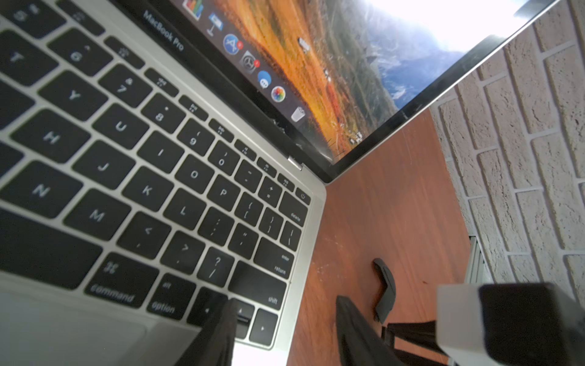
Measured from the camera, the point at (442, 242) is 38 centimeters away.
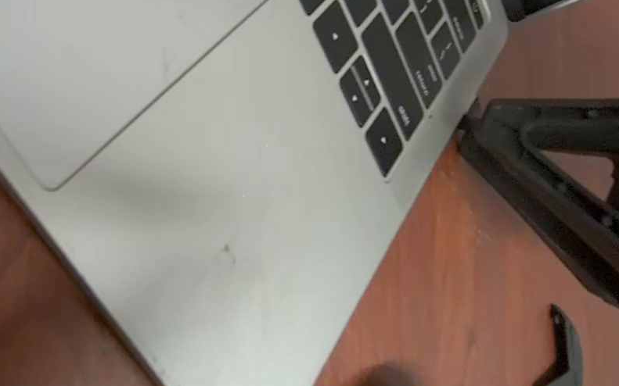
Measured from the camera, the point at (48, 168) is 10 centimeters away.
